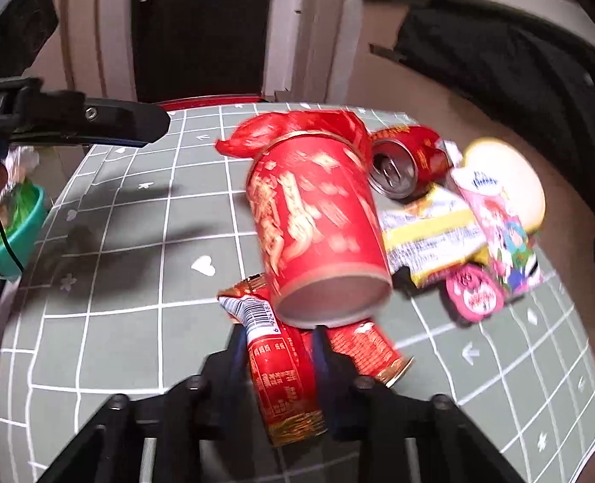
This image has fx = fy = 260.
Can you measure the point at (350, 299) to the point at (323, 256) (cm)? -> Estimated: 2.1 cm.
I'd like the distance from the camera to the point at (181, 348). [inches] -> Looks like 4.4 in.
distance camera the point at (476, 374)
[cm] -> 11.9 cm from the camera.
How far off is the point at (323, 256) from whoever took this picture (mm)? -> Around 90 mm.
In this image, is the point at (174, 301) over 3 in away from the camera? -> Yes.
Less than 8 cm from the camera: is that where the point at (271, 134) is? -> No.
